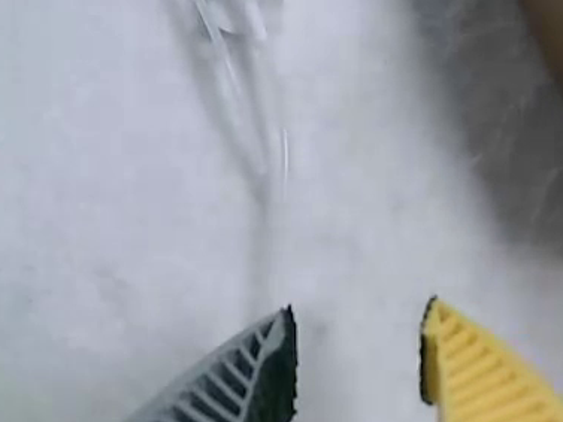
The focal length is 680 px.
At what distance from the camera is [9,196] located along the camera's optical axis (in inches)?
8.04

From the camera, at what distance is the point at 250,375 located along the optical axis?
0.12m

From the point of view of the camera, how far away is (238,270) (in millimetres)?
183

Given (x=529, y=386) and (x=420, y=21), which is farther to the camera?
(x=420, y=21)

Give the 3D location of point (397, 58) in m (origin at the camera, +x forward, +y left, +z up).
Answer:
(0.195, -0.034, 0.045)

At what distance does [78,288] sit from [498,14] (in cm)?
14.2

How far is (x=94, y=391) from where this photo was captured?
7.06 inches

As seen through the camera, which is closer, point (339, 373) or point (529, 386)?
point (529, 386)

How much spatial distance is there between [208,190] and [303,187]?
0.03 m

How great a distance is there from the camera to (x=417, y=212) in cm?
17.9

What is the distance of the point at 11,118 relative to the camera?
0.21 metres

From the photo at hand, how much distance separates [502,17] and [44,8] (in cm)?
14.6

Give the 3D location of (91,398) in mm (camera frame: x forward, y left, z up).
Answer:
(179, 48, -48)

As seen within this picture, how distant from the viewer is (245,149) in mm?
194

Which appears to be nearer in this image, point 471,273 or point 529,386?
point 529,386

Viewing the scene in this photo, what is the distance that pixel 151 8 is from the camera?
0.22m

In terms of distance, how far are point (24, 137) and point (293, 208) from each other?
0.09 metres

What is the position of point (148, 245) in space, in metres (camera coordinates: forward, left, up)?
(0.190, 0.037, -0.009)

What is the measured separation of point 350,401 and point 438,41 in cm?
10.5

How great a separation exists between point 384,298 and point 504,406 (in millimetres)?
72

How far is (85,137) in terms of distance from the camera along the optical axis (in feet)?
0.68
